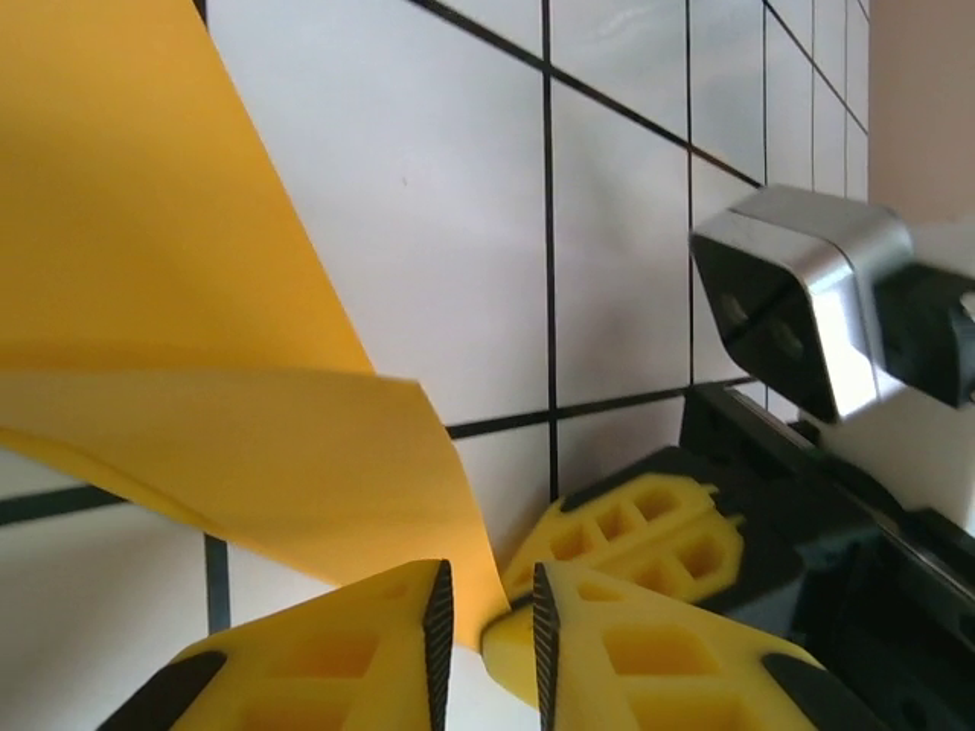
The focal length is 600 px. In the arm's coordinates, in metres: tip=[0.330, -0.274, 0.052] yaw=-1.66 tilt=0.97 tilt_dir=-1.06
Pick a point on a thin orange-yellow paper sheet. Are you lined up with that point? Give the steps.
Thin orange-yellow paper sheet: pixel (188, 372)
Where the gripper would land if it went straight down: (345, 546)
Gap right in the picture ≈ -0.030 m
Gap up in the picture ≈ 0.034 m
Picture right, in the arm's axes = (cos(yaw), sin(yaw)) = (cos(-1.66), sin(-1.66)) = (-0.089, -0.996)
Picture up, in the arm's axes = (-sin(yaw), cos(yaw)) = (0.996, -0.089)
Move = gap right × picture right + gap up × picture up = -0.030 × (-0.089, -0.996) + 0.034 × (0.996, -0.089) = (0.037, 0.027) m
Target = tip + move = (0.330, -0.274) + (0.037, 0.027) = (0.367, -0.247) m
Distance to move = √(0.037² + 0.027²) = 0.046 m
Lined up (within 0.02 m)? 0.046 ≥ 0.02, so no
